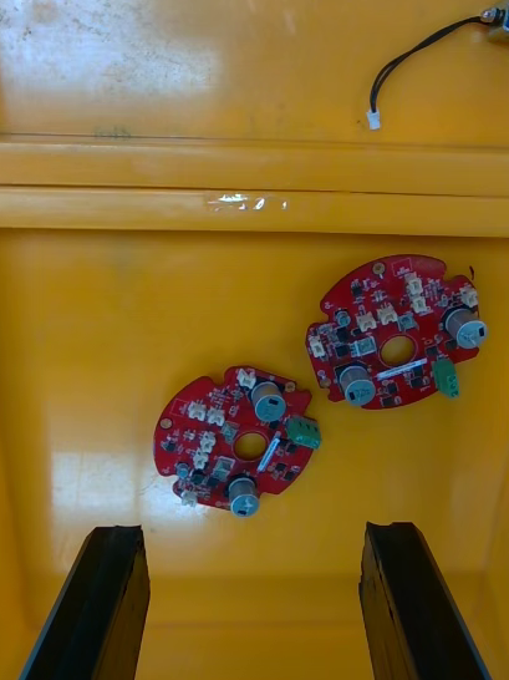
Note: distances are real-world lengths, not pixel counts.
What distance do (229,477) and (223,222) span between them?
0.533ft

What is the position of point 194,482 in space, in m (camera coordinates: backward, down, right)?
(-0.285, 0.081, -0.034)

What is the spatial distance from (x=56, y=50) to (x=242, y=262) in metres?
0.13

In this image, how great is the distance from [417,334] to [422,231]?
0.281ft

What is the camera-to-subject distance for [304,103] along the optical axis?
226 millimetres

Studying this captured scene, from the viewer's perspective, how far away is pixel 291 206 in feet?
0.59

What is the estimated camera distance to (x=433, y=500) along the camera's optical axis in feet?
1.01

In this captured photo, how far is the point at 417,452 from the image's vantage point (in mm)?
295

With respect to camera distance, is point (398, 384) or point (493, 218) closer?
point (493, 218)

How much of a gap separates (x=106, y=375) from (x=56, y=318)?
41 mm

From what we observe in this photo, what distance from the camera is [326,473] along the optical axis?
0.30 metres

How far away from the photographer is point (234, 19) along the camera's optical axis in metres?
0.21

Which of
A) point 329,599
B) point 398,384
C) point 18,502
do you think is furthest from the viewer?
point 329,599

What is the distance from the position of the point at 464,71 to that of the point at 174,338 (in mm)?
196

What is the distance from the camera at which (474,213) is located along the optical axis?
182mm

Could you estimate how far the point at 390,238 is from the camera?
248 mm

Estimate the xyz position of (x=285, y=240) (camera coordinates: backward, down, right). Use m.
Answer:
(-0.248, -0.051, 0.016)

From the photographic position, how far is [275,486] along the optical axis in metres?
0.29

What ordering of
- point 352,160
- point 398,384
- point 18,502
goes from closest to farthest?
point 352,160 → point 398,384 → point 18,502

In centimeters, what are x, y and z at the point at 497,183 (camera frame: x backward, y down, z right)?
(-17.8, -5.9, 9.1)

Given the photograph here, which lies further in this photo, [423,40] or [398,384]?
[398,384]

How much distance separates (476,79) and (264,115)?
0.337 feet

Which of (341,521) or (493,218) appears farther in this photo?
(341,521)
